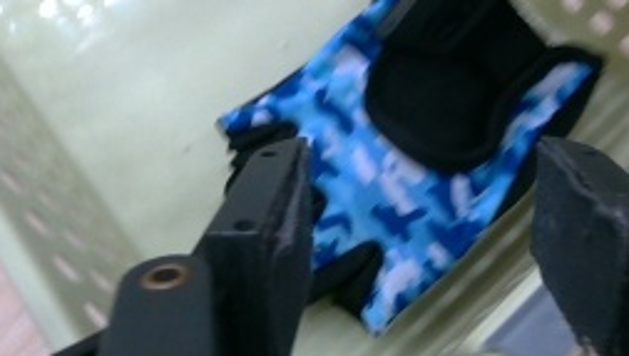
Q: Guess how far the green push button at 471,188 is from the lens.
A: Not in this picture.
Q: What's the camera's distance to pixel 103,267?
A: 169 mm.
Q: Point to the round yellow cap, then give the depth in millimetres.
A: Not in view.
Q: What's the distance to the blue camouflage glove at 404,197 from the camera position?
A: 173 mm.
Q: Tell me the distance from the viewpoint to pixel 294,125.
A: 181 mm.
